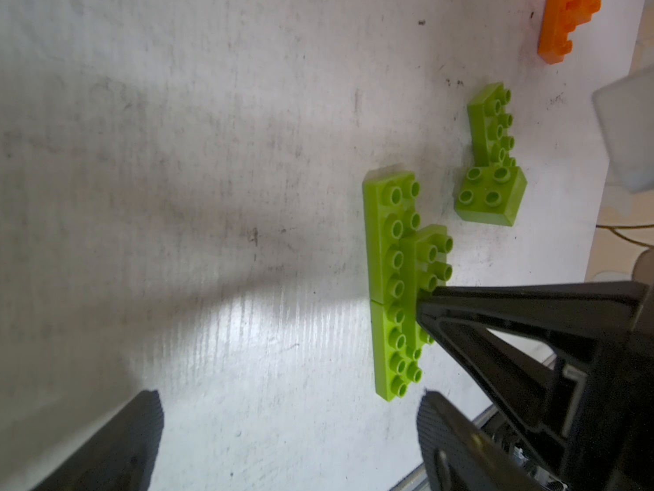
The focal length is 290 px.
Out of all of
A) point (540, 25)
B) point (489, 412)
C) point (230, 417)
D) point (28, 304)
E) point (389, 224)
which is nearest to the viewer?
point (28, 304)

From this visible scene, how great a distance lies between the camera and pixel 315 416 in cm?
15.9

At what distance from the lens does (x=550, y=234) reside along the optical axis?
1.242 ft

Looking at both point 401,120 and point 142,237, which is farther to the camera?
point 401,120

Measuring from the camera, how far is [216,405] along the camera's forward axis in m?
0.12

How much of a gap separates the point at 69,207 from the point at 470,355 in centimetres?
17.5

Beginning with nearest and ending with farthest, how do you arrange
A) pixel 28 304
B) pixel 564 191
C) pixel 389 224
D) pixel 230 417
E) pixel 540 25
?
pixel 28 304, pixel 230 417, pixel 389 224, pixel 540 25, pixel 564 191

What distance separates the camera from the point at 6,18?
60 mm

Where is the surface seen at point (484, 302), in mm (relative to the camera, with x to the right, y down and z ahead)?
(73, 25, 150)

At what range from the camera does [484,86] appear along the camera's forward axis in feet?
0.72

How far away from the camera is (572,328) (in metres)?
0.12

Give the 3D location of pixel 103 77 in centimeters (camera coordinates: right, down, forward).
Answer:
(-6.3, -4.4, 7.5)

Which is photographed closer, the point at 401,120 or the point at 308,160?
the point at 308,160

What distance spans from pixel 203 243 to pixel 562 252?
473 mm

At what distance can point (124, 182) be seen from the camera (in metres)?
0.08

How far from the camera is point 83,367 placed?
3.26 inches

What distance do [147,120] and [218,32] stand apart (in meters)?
0.04

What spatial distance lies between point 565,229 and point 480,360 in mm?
351

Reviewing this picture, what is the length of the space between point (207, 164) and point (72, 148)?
0.126ft

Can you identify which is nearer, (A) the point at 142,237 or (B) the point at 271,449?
(A) the point at 142,237

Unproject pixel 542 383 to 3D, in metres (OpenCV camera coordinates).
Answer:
(0.098, 0.060, 0.151)

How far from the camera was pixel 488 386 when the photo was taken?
15.5cm

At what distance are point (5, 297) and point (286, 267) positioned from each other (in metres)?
0.09
